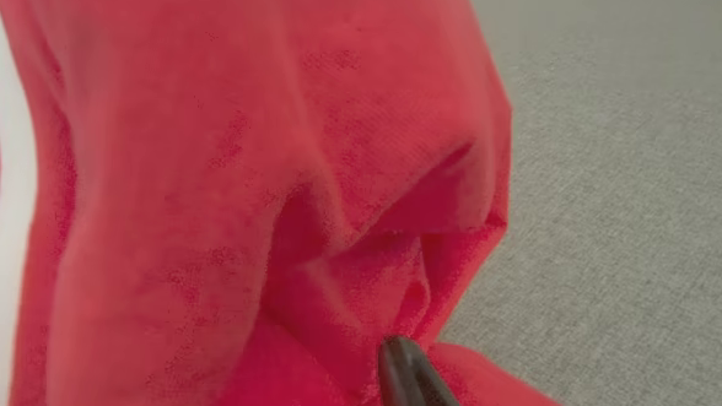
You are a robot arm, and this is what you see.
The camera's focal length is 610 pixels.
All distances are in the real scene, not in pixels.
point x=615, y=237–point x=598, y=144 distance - 7.5 centimeters
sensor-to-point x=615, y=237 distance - 25.7 centimeters
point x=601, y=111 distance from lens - 34.5 centimeters
